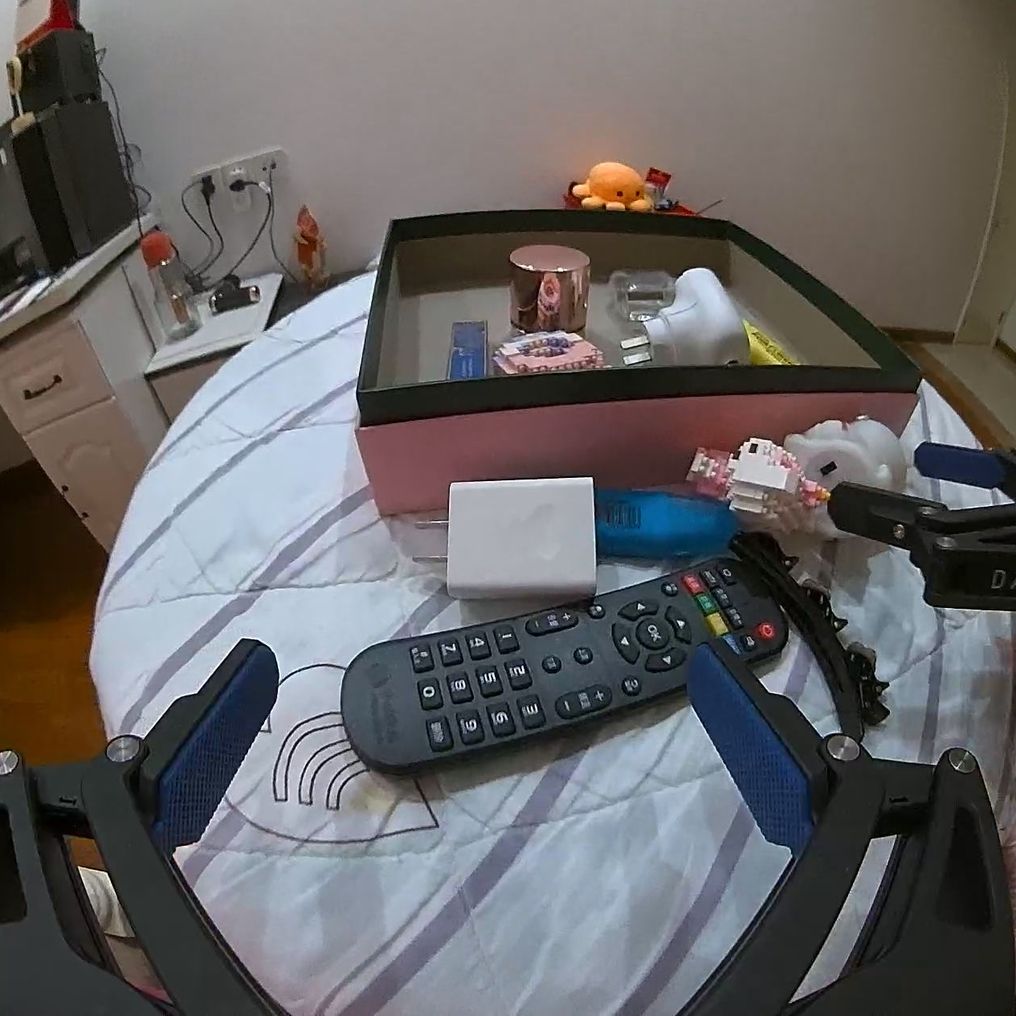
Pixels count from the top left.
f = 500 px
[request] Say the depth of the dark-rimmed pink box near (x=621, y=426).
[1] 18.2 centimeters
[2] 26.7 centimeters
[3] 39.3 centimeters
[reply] [1]
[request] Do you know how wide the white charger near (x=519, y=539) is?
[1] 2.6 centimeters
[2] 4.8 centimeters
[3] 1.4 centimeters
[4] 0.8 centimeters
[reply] [2]
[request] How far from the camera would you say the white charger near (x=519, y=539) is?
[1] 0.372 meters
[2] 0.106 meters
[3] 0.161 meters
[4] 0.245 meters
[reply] [3]
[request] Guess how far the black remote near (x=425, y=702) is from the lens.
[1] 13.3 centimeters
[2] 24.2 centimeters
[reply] [1]
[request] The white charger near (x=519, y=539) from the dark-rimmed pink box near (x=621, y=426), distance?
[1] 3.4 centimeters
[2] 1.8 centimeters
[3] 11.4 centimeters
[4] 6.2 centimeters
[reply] [4]
